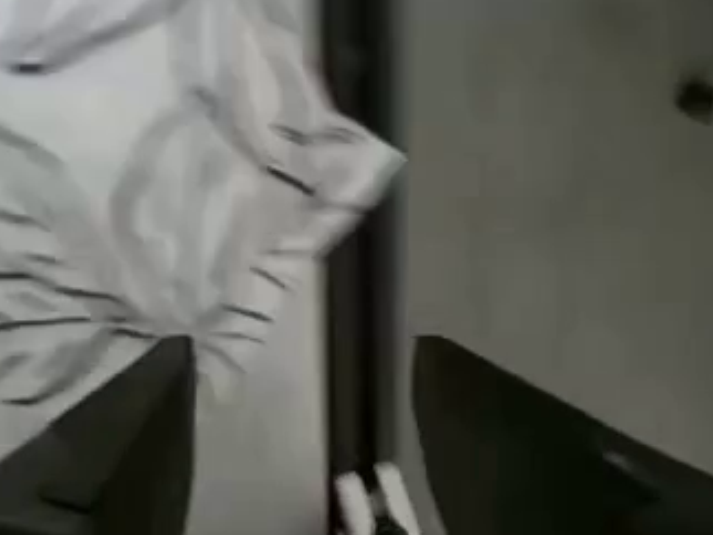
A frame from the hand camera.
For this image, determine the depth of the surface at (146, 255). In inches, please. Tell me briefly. 6.2 inches.
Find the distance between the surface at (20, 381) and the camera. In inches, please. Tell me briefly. Maybe 6.1 inches.
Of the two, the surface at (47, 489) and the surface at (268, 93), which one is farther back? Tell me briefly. The farther one is the surface at (268, 93).
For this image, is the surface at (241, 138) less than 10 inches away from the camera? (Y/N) Y
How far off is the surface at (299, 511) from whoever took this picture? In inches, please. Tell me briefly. Looks like 8.1 inches.
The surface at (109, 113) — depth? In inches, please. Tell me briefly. Around 5.7 inches.
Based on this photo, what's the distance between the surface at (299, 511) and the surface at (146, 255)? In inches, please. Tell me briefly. My estimate is 3.6 inches.
